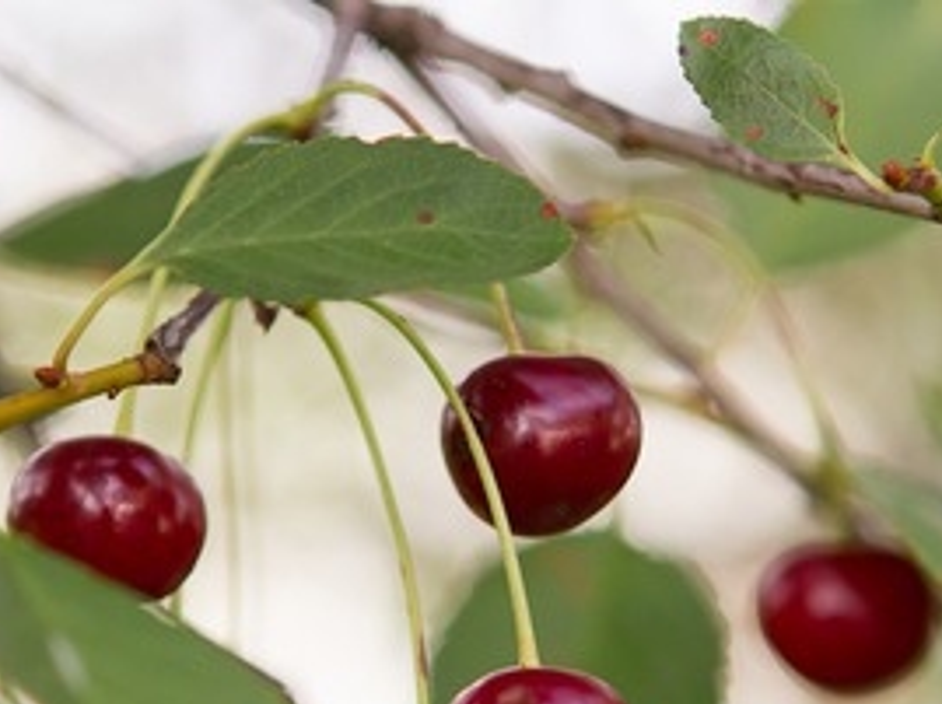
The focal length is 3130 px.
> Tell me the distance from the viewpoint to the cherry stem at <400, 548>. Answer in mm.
From the viewpoint of this photo, the cherry stem at <400, 548> is 294 mm away.
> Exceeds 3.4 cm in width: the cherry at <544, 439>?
No
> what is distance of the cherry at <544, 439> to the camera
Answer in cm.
Along the camera's viewing axis, the cherry at <544, 439> is 29.5 cm out.
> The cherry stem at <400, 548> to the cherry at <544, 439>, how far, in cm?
From the cherry stem at <400, 548> to the cherry at <544, 439> it is 1.7 cm.
